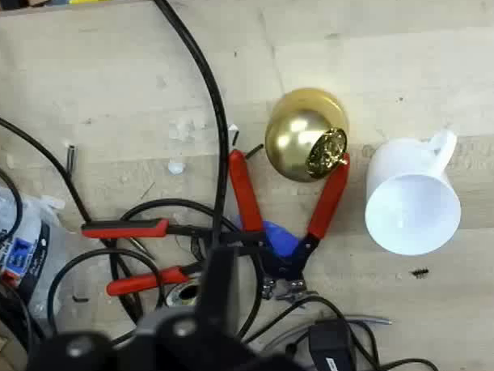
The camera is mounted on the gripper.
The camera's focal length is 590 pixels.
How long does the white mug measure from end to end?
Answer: 10.0 cm
